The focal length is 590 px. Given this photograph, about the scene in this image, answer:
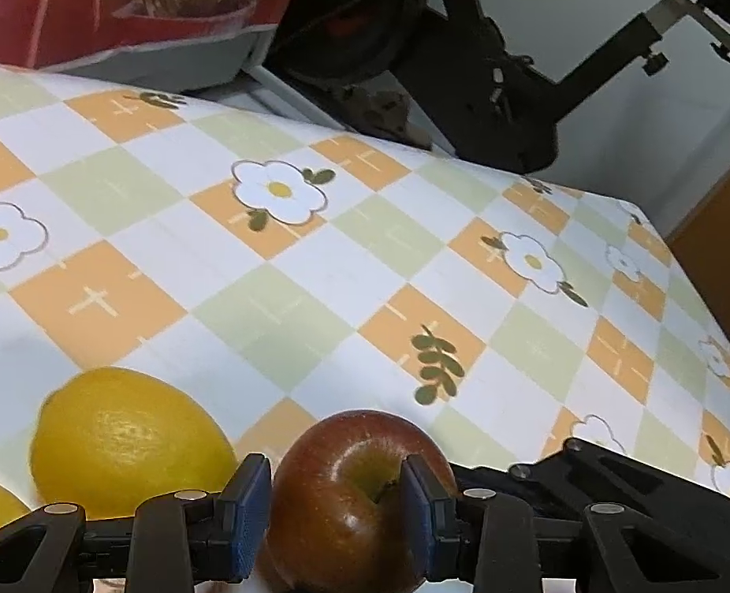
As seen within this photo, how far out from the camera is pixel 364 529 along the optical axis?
5.78 inches

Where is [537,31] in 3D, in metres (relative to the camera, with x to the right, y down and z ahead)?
(0.410, -0.627, 1.253)

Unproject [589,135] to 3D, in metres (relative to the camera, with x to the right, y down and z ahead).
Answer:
(0.540, -0.391, 1.314)

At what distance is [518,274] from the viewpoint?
14.88 inches

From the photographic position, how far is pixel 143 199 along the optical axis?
278 millimetres

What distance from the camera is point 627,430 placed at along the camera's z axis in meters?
0.322

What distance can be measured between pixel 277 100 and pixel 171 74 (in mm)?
294

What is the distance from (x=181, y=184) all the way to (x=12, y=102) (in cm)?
12.0

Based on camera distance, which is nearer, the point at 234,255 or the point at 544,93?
the point at 234,255

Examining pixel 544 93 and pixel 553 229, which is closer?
pixel 553 229

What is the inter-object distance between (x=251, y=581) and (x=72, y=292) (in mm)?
137

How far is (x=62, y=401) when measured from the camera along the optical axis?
14.6cm

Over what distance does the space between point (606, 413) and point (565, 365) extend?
0.126 ft

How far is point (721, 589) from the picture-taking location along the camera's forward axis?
0.062 meters

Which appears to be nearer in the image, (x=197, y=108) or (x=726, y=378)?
(x=197, y=108)

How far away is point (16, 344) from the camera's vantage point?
0.645ft

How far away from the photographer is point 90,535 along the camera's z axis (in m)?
0.087
